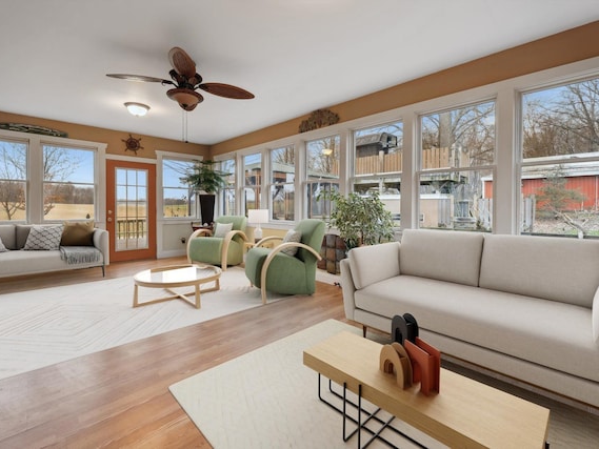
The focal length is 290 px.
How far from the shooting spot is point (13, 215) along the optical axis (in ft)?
15.7

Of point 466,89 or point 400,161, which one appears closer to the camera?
point 466,89

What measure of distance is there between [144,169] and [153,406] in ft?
18.5

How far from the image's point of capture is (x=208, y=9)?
2.24 meters

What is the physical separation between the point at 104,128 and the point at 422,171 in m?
5.73

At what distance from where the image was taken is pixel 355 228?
3658mm

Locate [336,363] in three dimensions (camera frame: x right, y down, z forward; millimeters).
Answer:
(172, 653, 1373)

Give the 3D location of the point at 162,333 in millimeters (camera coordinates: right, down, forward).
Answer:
(-1189, 951, 2518)

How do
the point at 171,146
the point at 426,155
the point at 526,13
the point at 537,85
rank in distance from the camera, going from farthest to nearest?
the point at 171,146
the point at 426,155
the point at 537,85
the point at 526,13

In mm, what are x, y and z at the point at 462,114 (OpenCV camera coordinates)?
(1803, -1222, 3251)

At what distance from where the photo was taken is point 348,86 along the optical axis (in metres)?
3.69

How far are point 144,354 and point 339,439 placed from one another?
1561 millimetres

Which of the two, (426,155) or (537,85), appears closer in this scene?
(537,85)

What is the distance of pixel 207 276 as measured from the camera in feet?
10.6

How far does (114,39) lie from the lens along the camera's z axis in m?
2.61

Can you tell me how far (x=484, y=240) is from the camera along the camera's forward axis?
95.6 inches

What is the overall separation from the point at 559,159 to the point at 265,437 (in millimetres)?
3230

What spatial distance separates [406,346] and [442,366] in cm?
118

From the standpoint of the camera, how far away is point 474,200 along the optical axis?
125 inches

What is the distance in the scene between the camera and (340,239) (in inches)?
167

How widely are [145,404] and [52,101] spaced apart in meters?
4.59

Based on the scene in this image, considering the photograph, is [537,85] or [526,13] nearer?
[526,13]

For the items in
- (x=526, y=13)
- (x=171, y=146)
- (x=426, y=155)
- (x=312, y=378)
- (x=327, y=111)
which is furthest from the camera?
(x=171, y=146)
